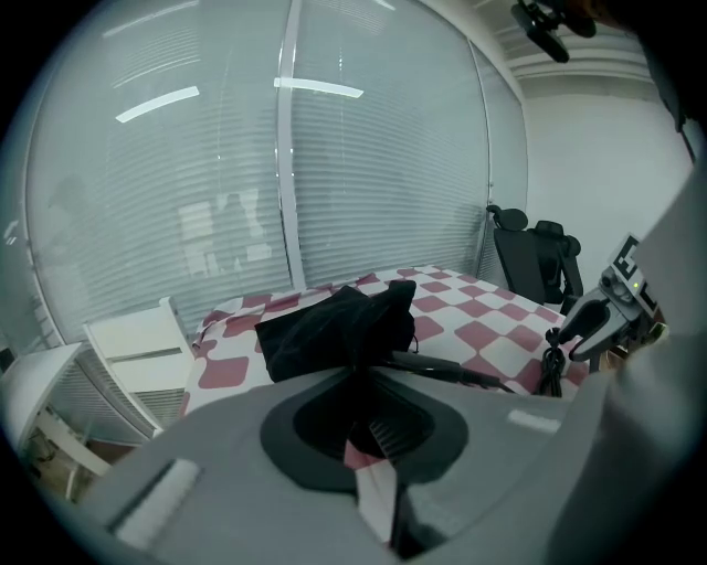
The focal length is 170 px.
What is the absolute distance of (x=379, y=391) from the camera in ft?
0.277

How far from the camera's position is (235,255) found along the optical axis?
38.1 centimetres

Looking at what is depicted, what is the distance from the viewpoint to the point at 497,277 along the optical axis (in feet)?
3.603

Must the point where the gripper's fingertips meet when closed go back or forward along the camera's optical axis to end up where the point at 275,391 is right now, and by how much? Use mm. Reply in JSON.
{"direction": "back", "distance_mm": 42}

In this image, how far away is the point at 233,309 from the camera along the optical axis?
358 mm

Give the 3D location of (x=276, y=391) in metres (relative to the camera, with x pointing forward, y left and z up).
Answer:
(0.068, 0.038, -0.052)

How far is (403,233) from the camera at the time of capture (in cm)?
59.8

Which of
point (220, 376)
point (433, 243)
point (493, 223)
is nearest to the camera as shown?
point (220, 376)

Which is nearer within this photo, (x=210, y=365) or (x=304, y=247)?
(x=210, y=365)

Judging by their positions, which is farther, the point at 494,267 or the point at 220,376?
the point at 494,267

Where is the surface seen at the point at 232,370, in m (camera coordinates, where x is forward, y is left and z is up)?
(0.211, 0.195, -0.137)

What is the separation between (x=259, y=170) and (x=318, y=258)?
291mm

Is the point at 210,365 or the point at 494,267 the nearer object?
the point at 210,365

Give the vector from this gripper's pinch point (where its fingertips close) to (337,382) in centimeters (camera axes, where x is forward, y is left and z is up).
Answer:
(-2.7, 1.8, -0.1)

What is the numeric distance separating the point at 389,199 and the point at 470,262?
701 millimetres

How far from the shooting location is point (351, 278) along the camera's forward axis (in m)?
0.517

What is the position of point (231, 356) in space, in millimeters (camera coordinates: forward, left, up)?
(235, 215, -126)

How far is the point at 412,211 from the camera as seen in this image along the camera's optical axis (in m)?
0.582

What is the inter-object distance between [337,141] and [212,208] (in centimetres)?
37.9

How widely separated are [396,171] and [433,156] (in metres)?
0.220

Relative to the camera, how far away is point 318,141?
0.369m

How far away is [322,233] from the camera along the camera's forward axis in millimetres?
470

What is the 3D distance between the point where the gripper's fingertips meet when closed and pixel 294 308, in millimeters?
315

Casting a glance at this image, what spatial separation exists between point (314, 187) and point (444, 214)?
0.571 metres

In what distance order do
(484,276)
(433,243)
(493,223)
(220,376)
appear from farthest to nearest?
1. (484,276)
2. (493,223)
3. (433,243)
4. (220,376)

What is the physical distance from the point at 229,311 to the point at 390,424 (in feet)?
1.407

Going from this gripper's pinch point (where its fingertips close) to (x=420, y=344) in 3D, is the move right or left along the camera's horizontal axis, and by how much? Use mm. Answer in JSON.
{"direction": "right", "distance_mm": 100}
